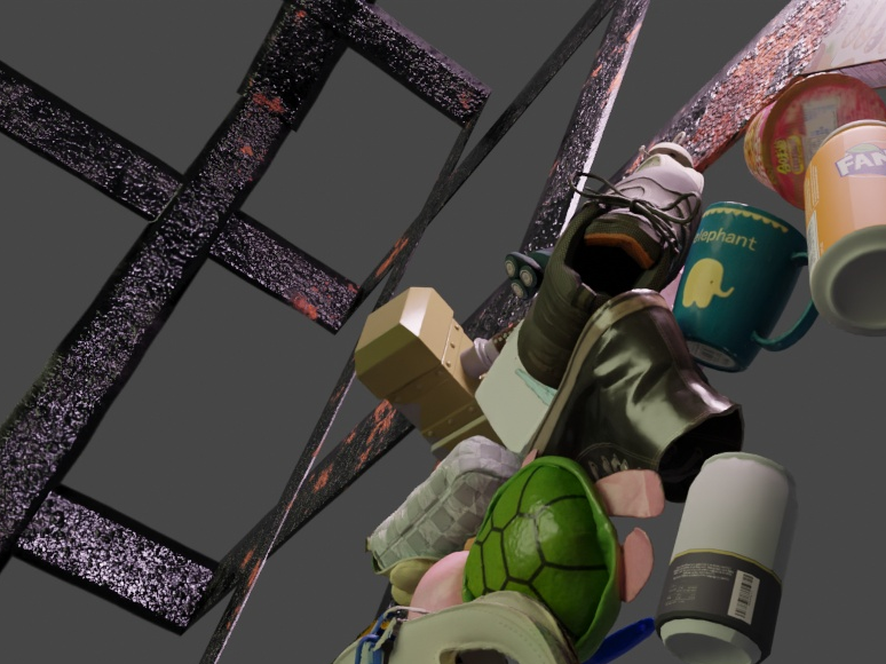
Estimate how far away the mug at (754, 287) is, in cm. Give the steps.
Edges: (736, 202), (736, 372)
Physical size ≈ 12.3 cm
Size in the image = 372 - 202 = 170 px
Focal length ≈ 1050 px
Distance from the camera = focal length · physical size / size in the image = 1050 · 12.3 / 170 = 76.0 cm
